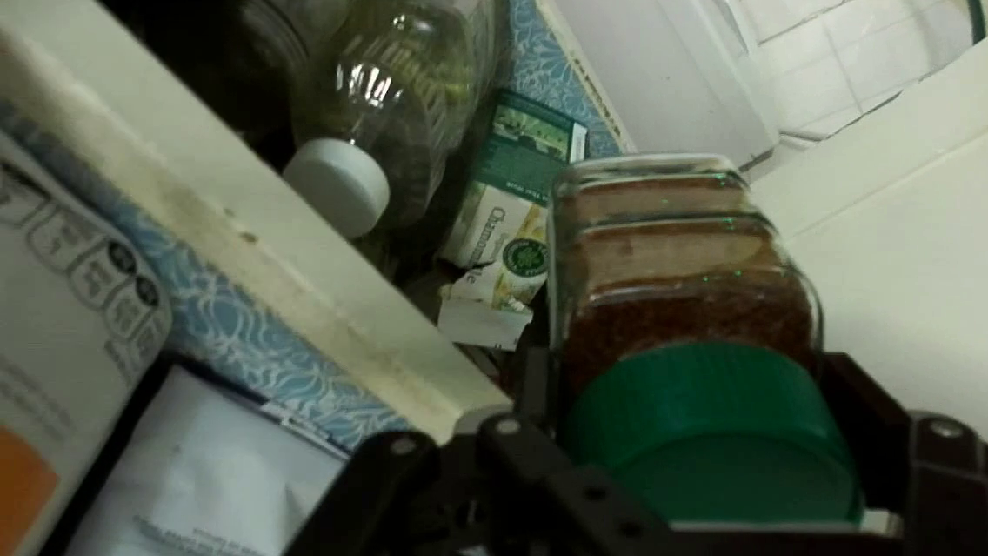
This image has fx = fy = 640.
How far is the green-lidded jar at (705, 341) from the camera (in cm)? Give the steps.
Actual size ≈ 6.1 cm
Opposite edges: (561, 354), (821, 331)
Size in the image = √((821 - 561)² + (354 - 331)²) = 261 px
Depth = focal length · actual size / size in the image = 640 · 6.1 / 261 = 15.0 cm
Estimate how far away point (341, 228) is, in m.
0.260
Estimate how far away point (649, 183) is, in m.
0.178
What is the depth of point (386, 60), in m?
0.273
